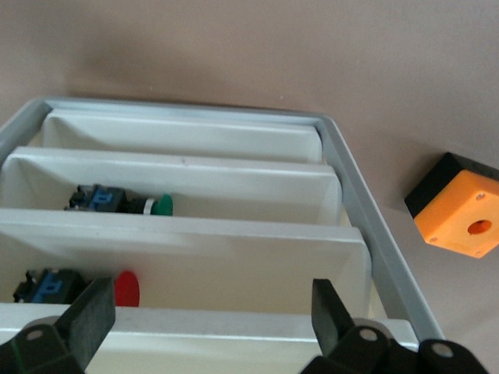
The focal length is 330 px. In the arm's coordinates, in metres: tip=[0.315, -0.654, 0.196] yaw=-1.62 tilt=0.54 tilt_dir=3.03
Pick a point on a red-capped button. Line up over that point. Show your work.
Red-capped button: pixel (127, 288)
Going straight down, the gripper lands at: (214, 297)
Error right in the image: about -0.066 m
Error up in the image: about -0.051 m (measured parallel to the ground, though from here the point appears above the landing spot)
Image right, in the arm's axes = (cos(yaw), sin(yaw)) = (cos(-1.62), sin(-1.62)) = (-0.049, -0.999)
Image up, in the arm's axes = (-sin(yaw), cos(yaw)) = (0.999, -0.049)
Move = error right * image right + error up * image up = -0.066 * (-0.049, -0.999) + (-0.051) * (0.999, -0.049) = (-0.048, 0.068) m
New position = tip + move = (0.315, -0.654) + (-0.048, 0.068) = (0.267, -0.586) m
Distance to move = sqrt((-0.048)^2 + 0.068^2) = 0.083 m
Lined up before moving (within 0.02 m)? 0.083 >= 0.02, so no
